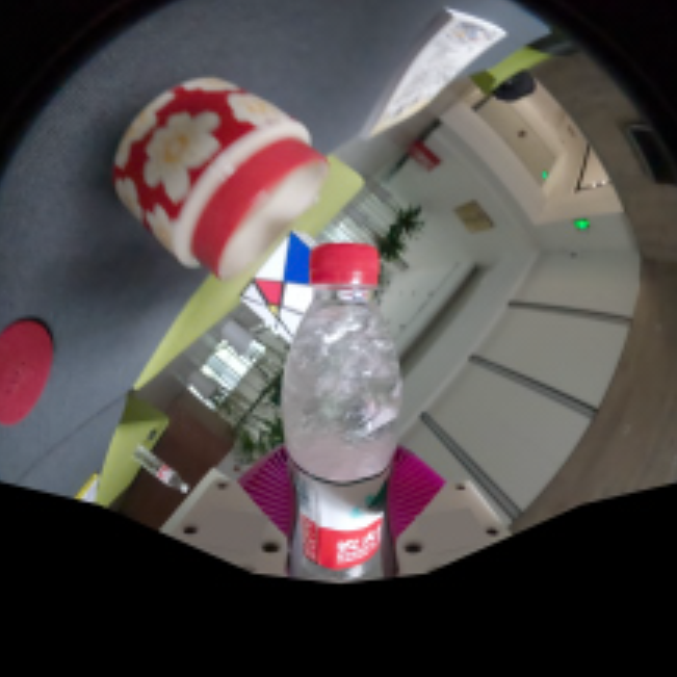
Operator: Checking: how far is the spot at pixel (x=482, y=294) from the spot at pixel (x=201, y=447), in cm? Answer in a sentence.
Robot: Measured in 3D, the distance from the spot at pixel (x=482, y=294) to the spot at pixel (x=201, y=447) is 576.7 cm.
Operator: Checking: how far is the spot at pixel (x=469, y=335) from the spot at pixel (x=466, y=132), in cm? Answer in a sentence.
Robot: Measured in 3D, the distance from the spot at pixel (x=469, y=335) to the spot at pixel (x=466, y=132) is 348.3 cm.
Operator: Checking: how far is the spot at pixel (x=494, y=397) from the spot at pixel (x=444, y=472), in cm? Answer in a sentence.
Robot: Measured in 3D, the distance from the spot at pixel (x=494, y=397) to the spot at pixel (x=444, y=472) is 115.1 cm.
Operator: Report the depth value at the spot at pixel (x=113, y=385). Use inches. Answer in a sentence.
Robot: The distance from the camera to the spot at pixel (x=113, y=385) is 10.5 in.
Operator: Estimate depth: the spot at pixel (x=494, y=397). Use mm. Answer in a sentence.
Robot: Looking through the camera, the spot at pixel (x=494, y=397) is about 3066 mm away.
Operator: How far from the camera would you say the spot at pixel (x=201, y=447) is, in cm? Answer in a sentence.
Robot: The spot at pixel (x=201, y=447) is at a depth of 381.2 cm.
